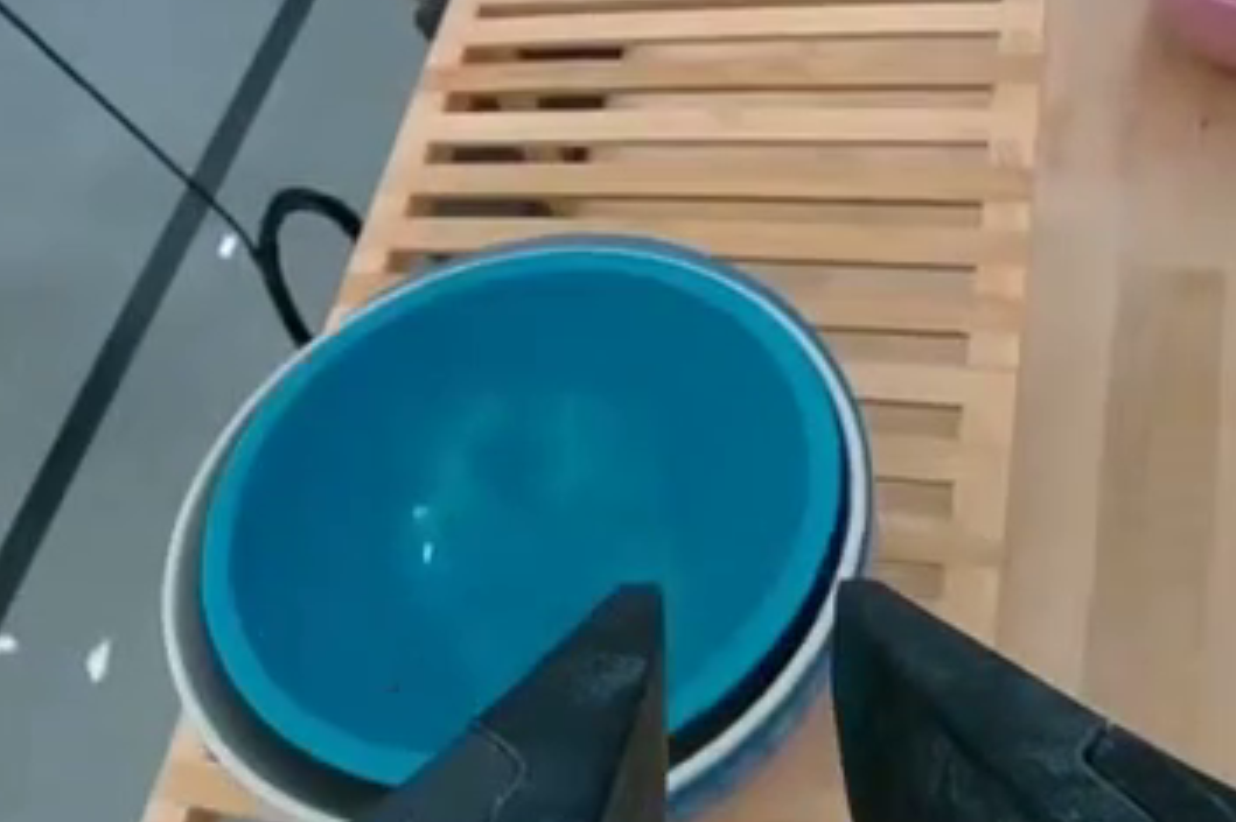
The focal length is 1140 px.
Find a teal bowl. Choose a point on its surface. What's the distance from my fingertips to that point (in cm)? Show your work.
Where the fingertips would meet: pixel (762, 650), depth ≈ 11.0 cm
Teal bowl: pixel (526, 494), depth ≈ 31.5 cm
Ahead = object depth - fingertip depth = 31.5 - 11.0 = 20.5 cm
Right of the fingertips ≈ -4.6 cm
Down from the fingertips ≈ -0.7 cm
Total distance = √(ahead² + right² + down²) = √(20.5² + (-4.6)² + (-0.7)²) = 21.0 cm
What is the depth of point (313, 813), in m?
0.235
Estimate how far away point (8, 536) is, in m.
1.716
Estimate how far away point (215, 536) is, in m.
0.274
